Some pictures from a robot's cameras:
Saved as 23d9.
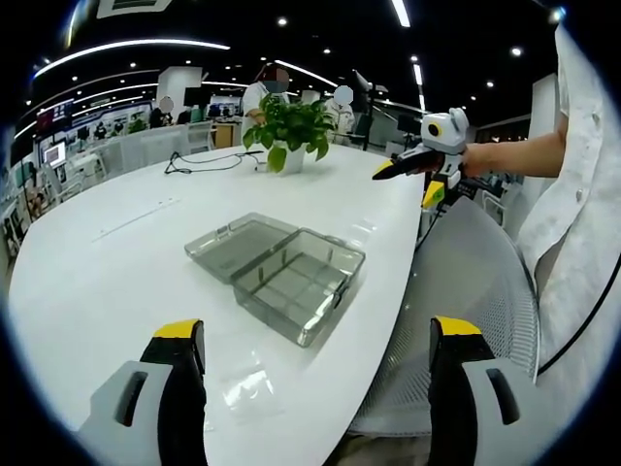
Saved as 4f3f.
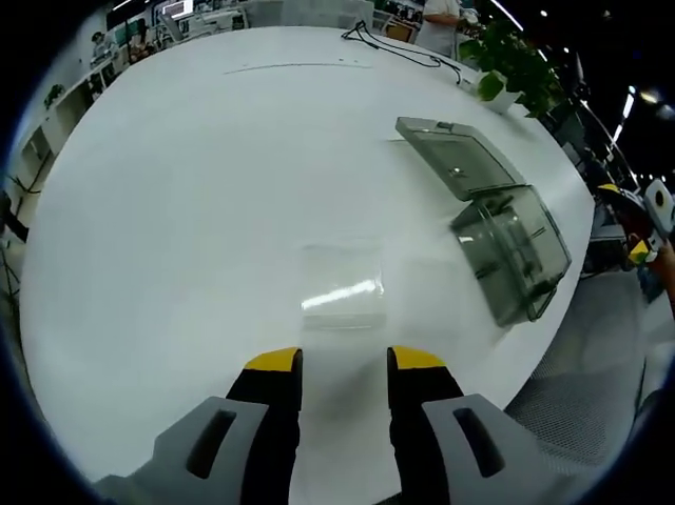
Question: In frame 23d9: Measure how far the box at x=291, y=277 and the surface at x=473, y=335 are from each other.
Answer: Around 25.9 cm.

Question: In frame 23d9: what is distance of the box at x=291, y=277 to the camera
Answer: The camera is 30.0 cm from the box at x=291, y=277.

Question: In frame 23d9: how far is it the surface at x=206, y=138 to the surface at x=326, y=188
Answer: ~280.1 cm

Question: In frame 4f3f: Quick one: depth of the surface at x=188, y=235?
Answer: Approximately 13.7 cm.

